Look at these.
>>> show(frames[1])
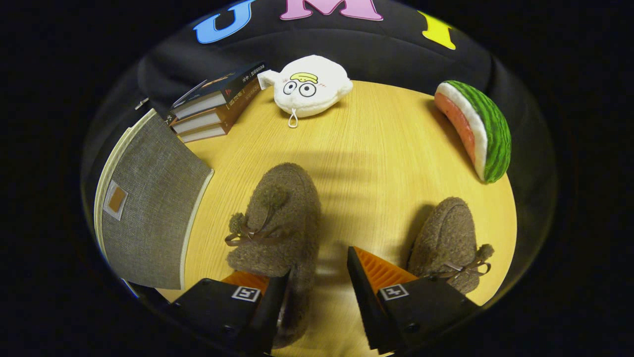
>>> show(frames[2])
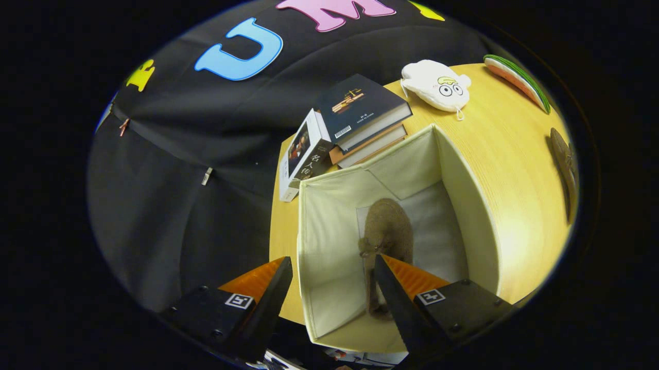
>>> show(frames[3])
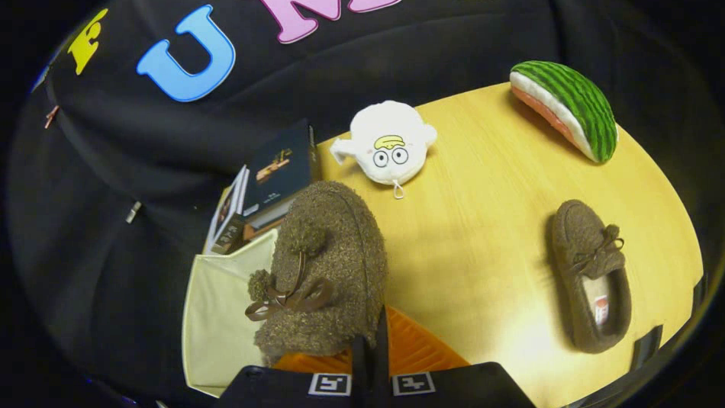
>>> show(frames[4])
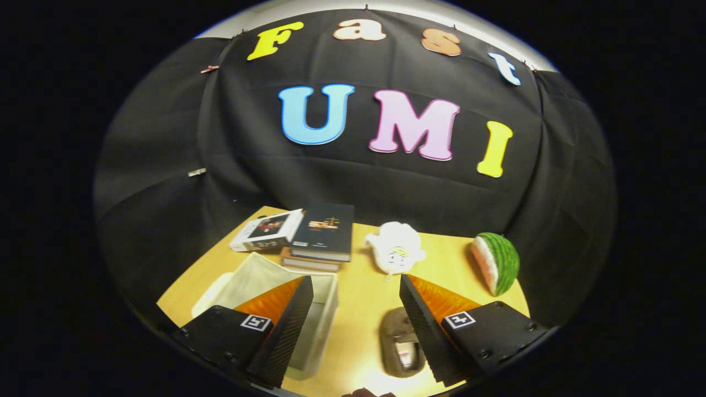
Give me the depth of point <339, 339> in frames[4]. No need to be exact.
293 mm
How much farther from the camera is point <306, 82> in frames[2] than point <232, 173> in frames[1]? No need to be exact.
269 mm
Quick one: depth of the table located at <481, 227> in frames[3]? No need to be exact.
350 mm
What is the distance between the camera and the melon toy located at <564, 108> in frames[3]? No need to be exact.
287 mm
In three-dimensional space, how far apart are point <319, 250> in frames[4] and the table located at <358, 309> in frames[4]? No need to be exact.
200 mm
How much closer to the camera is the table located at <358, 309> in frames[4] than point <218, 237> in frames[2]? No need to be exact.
264 mm
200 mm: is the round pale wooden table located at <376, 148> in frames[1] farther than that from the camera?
yes
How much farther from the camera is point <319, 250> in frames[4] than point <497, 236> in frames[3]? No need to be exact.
97 mm
